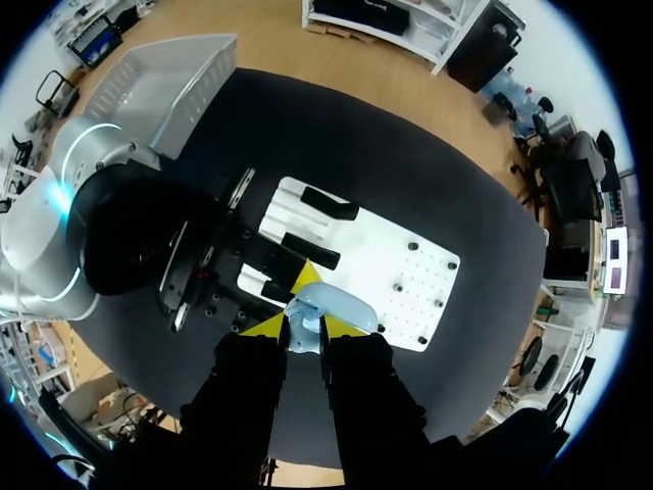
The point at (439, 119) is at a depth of 110.9cm.
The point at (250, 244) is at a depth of 12.8cm.
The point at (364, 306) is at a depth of 10.9cm.
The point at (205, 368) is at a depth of 25.6cm.
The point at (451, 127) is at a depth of 111.1cm.
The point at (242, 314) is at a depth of 13.4cm.
